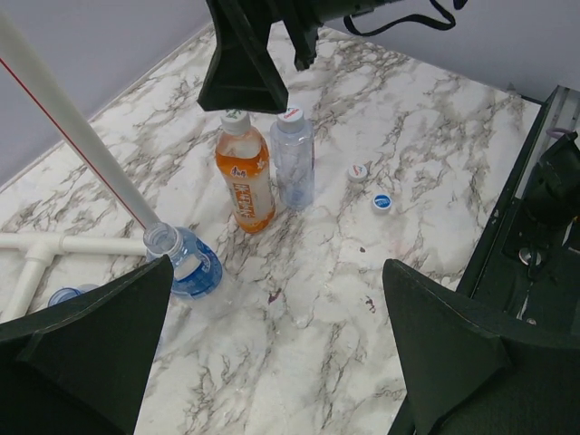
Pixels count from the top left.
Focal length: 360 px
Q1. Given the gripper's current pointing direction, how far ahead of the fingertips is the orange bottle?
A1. 23.3cm

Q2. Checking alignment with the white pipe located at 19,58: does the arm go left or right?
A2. left

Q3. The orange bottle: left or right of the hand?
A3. left

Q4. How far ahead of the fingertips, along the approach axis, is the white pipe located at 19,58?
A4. 15.5cm

